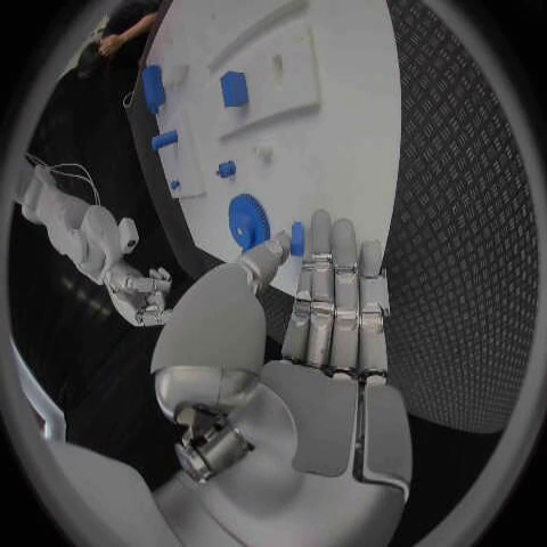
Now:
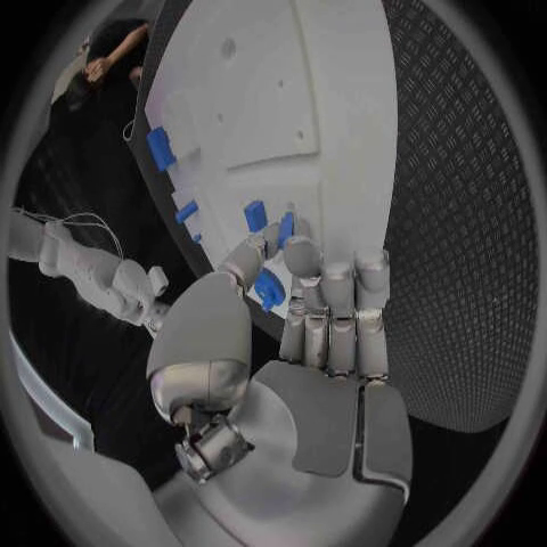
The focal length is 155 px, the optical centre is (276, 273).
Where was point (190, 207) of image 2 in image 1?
[169, 136]
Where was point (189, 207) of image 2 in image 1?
[168, 136]
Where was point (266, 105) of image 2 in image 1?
out of view
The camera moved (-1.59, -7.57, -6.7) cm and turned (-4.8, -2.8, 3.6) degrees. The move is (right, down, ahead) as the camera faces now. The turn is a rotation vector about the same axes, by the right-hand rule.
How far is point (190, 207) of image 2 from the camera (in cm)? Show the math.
Same point in image 1: (169, 136)
Lens distortion: too large to triangulate
Estimated depth ≈ 21.6 cm
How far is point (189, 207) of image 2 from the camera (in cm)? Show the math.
Same point in image 1: (168, 136)
Lens distortion: too large to triangulate
Estimated depth ≈ 21.5 cm
